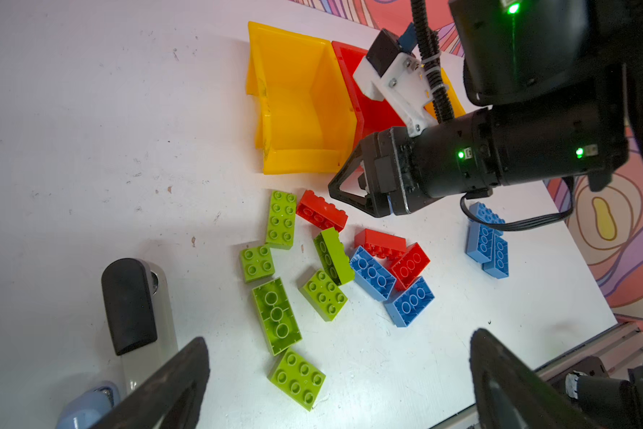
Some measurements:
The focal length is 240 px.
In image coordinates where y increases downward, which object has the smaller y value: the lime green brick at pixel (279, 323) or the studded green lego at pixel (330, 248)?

the studded green lego

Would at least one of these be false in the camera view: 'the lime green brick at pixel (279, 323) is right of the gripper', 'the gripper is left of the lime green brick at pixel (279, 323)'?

yes

